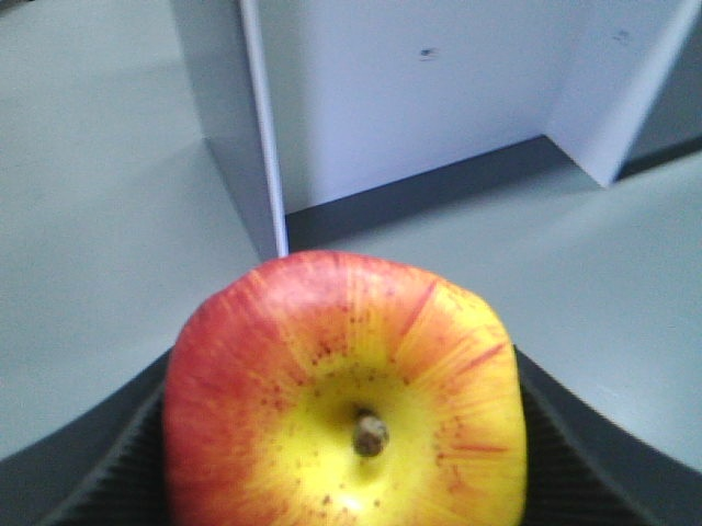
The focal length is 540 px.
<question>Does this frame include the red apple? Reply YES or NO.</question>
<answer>YES.</answer>
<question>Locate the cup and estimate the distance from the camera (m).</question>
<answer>Cup not found.</answer>
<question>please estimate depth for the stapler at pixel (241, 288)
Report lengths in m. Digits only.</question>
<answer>Stapler not visible.</answer>
